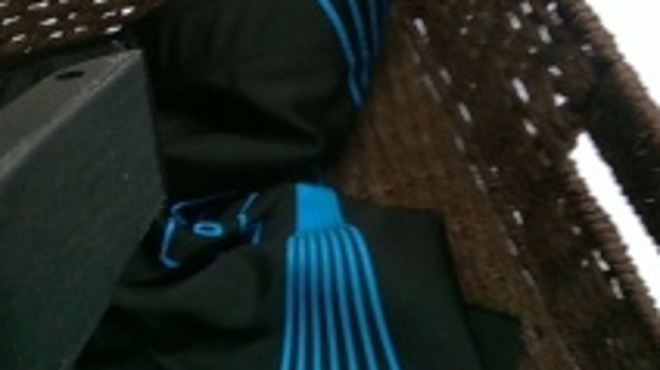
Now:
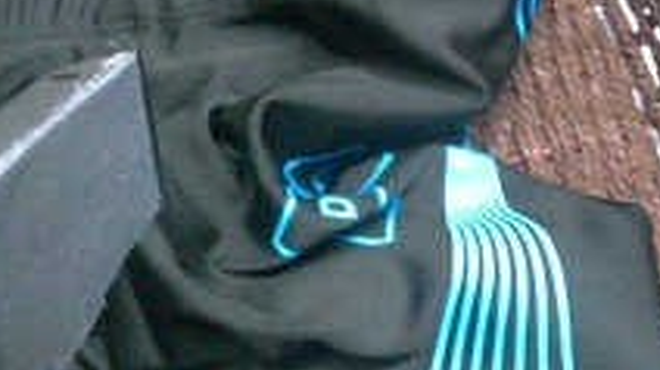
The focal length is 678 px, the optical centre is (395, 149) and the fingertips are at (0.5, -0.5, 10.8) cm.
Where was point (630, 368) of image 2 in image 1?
[426, 323]
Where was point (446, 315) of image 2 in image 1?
[289, 295]
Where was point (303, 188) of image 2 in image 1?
[185, 219]
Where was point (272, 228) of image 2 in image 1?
[159, 247]
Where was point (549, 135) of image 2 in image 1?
[389, 175]
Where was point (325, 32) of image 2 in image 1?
[202, 110]
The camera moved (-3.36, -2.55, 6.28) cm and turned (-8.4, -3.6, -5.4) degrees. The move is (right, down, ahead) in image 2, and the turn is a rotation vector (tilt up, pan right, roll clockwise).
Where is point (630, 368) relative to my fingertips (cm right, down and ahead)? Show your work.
Match in image 1: (426, 323)
Lens distortion: small
With the camera's turn undone = (426, 323) rotated by (8.4, 3.6, 5.4) degrees = (456, 225)
Disparity in x = 456 − 630 = -174 px
Pixels from centre = 456 − 395 = 61 px
Depth = (focal length × move right − pixels from centre × move ahead) ÷ disparity = (678 × (-3.36) − 61 × 6.28) ÷ (-174) = (-2278.08 − 383.08) ÷ (-174) = -2661.16 ÷ (-174) = 15.3 cm
Right of the camera = (x − centre x) × depth ÷ focal length = (630 − 395) × 15.3 ÷ 678 = 5.3 cm
Down from the camera = (y − centre y) × depth ÷ focal length = (368 − 149) × 15.3 ÷ 678 = 4.9 cm
From the fingertips = (right, down, depth) − fingertips = (5.3, 4.9, 15.3) − (0.5, -0.5, 10.8) = (4.8, 5.4, 4.5) cm
Between the fingers? no
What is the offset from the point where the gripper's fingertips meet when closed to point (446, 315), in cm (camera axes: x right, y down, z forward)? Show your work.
Match in image 1: (289, 295)
Lens distortion: small
With the camera's turn undone = (289, 295) rotated by (8.4, 3.6, 5.4) degrees = (326, 185)
Disparity in y = 185 − 315 = -130 px
Pixels from centre = 185 − 149 = 36 px
Depth = (focal length × move down − pixels from centre × move ahead) ÷ disparity = (678 × (-2.55) − 36 × 6.28) ÷ (-130) = (-1728.9 − 226.08) ÷ (-130) = -1954.98 ÷ (-130) = 15.0 cm
Right of the camera = (x − centre x) × depth ÷ focal length = (446 − 395) × 15.0 ÷ 678 = 1.1 cm
Down from the camera = (y − centre y) × depth ÷ focal length = (315 − 149) × 15.0 ÷ 678 = 3.7 cm
From the fingertips = (right, down, depth) − fingertips = (1.1, 3.7, 15.0) − (0.5, -0.5, 10.8) = (0.6, 4.2, 4.2) cm
Between the fingers? no
